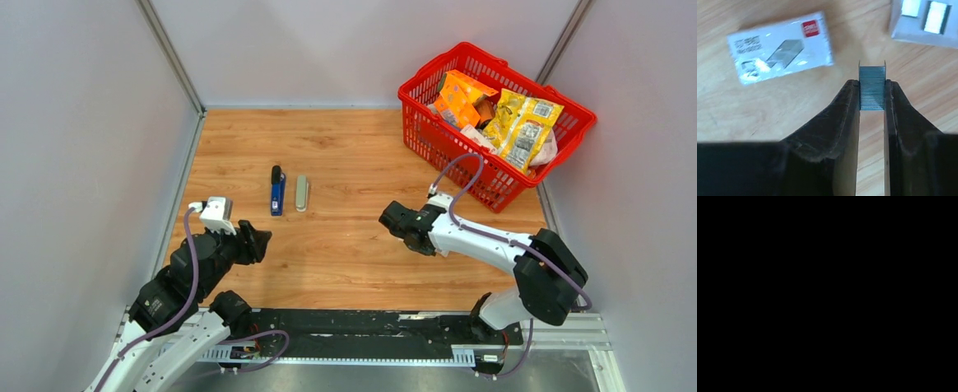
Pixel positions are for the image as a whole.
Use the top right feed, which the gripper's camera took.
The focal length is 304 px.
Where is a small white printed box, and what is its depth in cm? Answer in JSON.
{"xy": [779, 49], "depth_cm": 16.8}
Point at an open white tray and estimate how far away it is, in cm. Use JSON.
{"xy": [937, 18], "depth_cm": 17.3}
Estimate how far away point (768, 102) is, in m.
0.195
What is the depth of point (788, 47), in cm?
16.8
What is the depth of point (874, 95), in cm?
14.5
